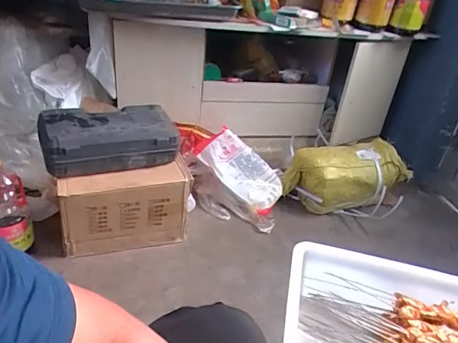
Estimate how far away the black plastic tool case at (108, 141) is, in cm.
100.4
